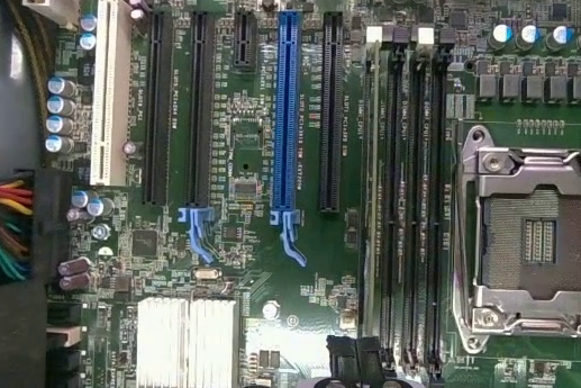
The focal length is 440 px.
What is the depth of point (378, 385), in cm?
10.4
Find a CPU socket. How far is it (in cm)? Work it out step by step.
Position in the image: (542, 238)
Opposite edges: (544, 335), (550, 148)
Apparent span = sqrt((550 - 544)^2 + (335 - 148)^2) = 187 px
True span ≈ 8.3 cm
Depth = focal length * true span / apparent span = 440 * 8.3 / 187 = 19.5 cm
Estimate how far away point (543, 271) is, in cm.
19.8
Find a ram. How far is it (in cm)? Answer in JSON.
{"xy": [371, 194], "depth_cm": 20.3}
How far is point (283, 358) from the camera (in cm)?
20.4
